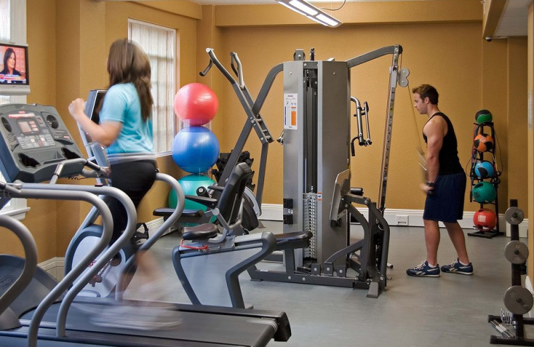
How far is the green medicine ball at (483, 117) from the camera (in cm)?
725.4
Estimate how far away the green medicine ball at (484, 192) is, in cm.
704.7
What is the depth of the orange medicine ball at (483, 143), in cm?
702.0
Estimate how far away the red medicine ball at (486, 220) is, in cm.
716.0
